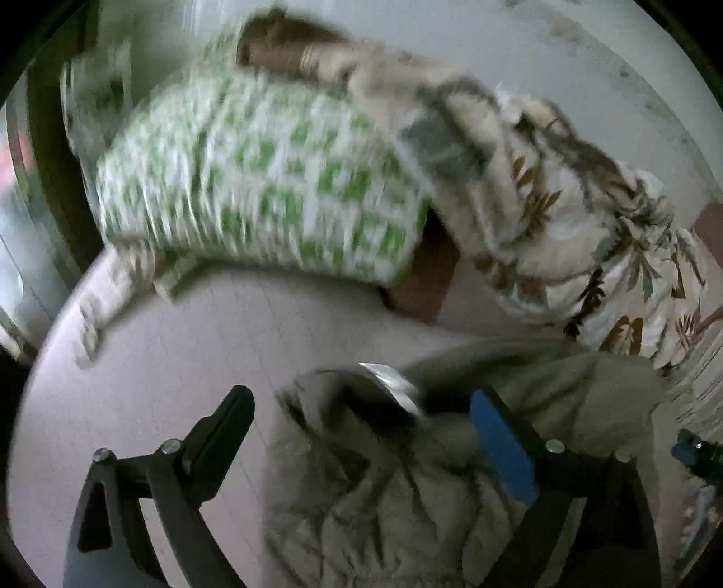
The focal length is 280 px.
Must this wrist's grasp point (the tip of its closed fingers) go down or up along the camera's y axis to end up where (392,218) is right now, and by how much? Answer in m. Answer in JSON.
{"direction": "up", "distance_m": 0.118}

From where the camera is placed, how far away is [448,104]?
0.962ft

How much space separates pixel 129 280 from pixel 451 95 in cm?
53.9

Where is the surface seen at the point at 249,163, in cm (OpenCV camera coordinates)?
(-10.8, -14.4, 22.7)

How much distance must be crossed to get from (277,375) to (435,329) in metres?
0.239

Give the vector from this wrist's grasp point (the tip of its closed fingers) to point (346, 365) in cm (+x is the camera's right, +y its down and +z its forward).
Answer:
(-1.7, 3.1, 19.9)

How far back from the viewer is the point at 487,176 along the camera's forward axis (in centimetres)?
27.8

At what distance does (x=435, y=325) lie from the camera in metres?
0.419

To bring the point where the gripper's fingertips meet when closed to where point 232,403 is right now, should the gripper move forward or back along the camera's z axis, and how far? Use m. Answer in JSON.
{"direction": "back", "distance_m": 0.039}

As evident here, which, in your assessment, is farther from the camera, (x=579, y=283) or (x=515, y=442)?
(x=579, y=283)

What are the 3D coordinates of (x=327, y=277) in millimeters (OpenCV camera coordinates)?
(-48, -49, 402)

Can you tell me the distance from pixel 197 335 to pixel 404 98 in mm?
361

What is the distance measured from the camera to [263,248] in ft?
0.924

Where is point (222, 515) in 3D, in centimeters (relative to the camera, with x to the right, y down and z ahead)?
(-13.5, 20.0, 19.1)

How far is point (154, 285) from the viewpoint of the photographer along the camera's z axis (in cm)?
32.3

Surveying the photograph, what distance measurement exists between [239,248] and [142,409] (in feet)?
0.743

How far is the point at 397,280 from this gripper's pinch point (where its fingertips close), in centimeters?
16.7

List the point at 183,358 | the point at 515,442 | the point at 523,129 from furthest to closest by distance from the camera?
the point at 523,129, the point at 183,358, the point at 515,442

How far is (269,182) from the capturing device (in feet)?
0.758

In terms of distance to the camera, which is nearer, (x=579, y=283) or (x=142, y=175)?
(x=142, y=175)

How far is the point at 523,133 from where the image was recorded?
0.329 metres

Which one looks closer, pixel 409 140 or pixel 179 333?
pixel 409 140

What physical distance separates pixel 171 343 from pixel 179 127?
10.78 inches

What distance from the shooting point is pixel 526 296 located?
31.7 centimetres

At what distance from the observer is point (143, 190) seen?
0.808ft

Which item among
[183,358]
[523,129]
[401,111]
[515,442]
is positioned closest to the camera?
[515,442]

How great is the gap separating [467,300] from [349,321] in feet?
0.563
